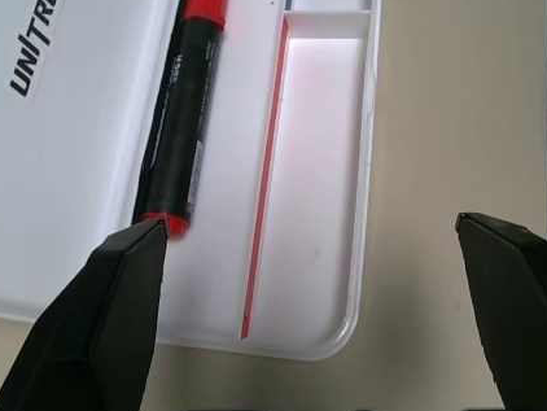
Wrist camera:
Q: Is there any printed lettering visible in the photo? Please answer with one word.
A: Yes
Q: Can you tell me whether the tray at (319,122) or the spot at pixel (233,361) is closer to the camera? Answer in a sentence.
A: Of the spot at pixel (233,361) and the tray at (319,122), the one nearer the lens is the spot at pixel (233,361).
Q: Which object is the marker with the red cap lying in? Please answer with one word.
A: Tray
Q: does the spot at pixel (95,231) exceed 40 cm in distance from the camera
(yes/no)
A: no
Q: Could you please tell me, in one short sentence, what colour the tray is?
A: The tray is white.
